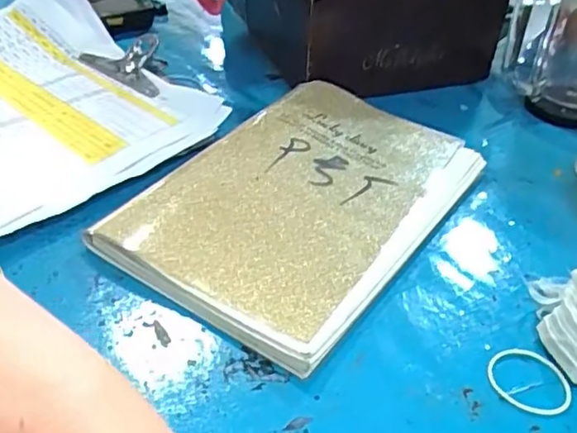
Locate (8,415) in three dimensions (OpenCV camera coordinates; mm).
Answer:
(-46, 33, 100)

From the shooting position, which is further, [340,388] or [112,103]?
[112,103]

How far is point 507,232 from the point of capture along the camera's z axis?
430mm

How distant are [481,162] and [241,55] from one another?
0.997 feet

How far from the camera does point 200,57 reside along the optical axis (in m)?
0.65

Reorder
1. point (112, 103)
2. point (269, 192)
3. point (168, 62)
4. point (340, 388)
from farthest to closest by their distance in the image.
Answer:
1. point (168, 62)
2. point (112, 103)
3. point (269, 192)
4. point (340, 388)

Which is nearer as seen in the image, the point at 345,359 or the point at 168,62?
the point at 345,359

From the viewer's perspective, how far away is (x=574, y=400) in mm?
322

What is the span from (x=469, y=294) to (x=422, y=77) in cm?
27.7

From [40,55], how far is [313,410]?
0.47 m

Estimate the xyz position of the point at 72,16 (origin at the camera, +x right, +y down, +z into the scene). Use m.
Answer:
(-0.230, -0.213, 0.649)

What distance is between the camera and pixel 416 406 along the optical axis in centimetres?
31.9

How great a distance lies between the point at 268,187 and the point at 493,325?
0.17 meters

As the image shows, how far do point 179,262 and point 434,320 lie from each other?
156mm

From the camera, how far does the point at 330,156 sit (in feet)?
1.52

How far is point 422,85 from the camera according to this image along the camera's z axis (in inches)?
23.31

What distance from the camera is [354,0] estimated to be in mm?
523

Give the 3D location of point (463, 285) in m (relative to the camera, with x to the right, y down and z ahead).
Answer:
(0.110, 0.044, 0.385)

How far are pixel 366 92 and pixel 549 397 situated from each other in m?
0.34

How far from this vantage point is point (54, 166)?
473 millimetres

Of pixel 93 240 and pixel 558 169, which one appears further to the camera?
pixel 558 169

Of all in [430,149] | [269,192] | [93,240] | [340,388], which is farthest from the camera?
[430,149]

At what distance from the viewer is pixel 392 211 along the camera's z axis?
0.43m
